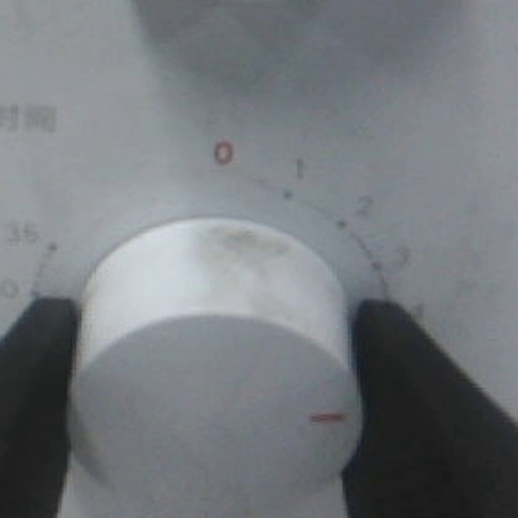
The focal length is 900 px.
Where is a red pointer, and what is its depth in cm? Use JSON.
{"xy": [323, 417], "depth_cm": 10.6}
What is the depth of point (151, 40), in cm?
10.3
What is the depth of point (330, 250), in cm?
11.6
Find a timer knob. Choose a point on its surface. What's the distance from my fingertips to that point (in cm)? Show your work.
Where the fingertips would meet: at (211, 363), depth ≈ 12.0 cm
Timer knob: at (207, 392), depth ≈ 10.5 cm
Ahead = object depth - fingertip depth = 10.5 - 12.0 = -1.5 cm
Right of the fingertips ≈ 0.0 cm
Down from the fingertips ≈ -0.1 cm
Total distance = √(ahead² + right² + down²) = √((-1.5)² + 0.0² + (-0.1)²) = 1.5 cm
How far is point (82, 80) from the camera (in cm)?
10.6
